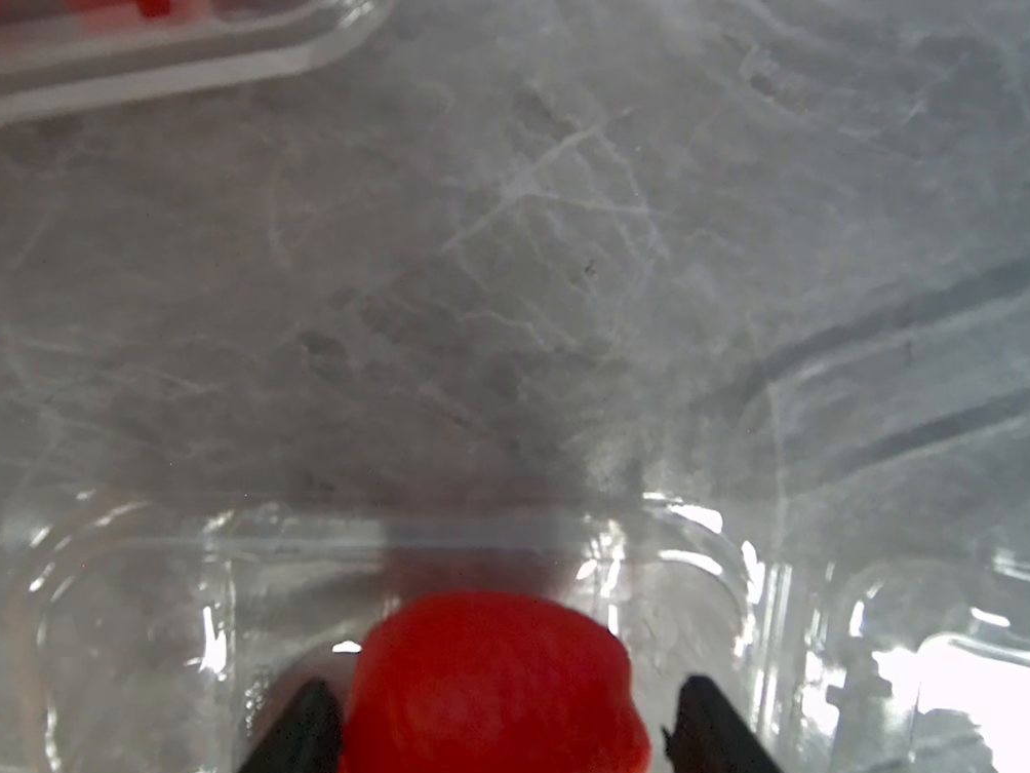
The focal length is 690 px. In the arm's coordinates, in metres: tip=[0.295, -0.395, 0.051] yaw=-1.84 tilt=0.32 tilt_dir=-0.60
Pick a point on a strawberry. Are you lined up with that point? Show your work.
Strawberry: at (498, 744)
Going straight down, the gripper lands at: (513, 717)
Gap right in the picture ≈ -0.003 m
Gap up in the picture ≈ 0.002 m
Picture right, in the arm's axes = (cos(yaw), sin(yaw)) = (cos(-1.84), sin(-1.84)) = (-0.266, -0.964)
Picture up, in the arm's axes = (-sin(yaw), cos(yaw)) = (0.964, -0.266)
Move = gap right * picture right + gap up * picture up = -0.003 * (-0.266, -0.964) + 0.002 * (0.964, -0.266) = (0.003, 0.002) m
New position = tip + move = (0.295, -0.395) + (0.003, 0.002) = (0.298, -0.393) m
Length of the move = sqrt(0.003^2 + 0.002^2) = 0.004 m
Lined up (within 0.02 m)? 0.004 < 0.02, so yes
